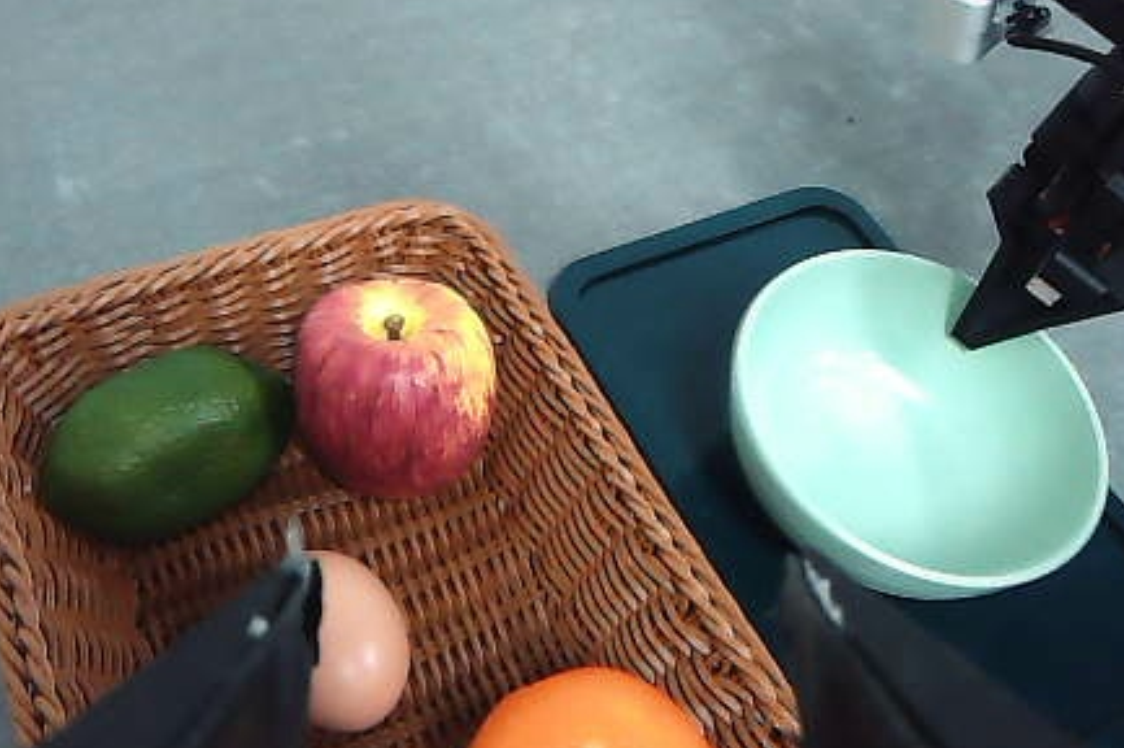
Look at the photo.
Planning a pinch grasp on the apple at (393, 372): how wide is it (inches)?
2.6 inches

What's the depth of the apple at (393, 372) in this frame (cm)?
38.3 centimetres

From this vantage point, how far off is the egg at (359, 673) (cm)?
35.4 centimetres

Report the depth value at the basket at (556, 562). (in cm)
41.4 centimetres

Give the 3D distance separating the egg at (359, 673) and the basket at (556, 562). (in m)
0.086 metres

